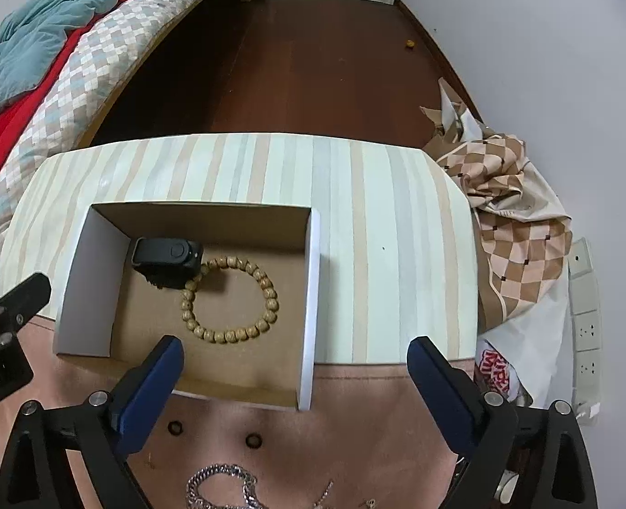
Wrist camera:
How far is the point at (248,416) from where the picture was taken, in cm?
18.4
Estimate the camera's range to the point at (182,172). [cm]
25.3
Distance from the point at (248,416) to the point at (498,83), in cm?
111.9
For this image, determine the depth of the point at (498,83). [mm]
686
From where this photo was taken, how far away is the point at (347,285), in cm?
22.4
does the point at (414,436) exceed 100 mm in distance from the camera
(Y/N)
Y
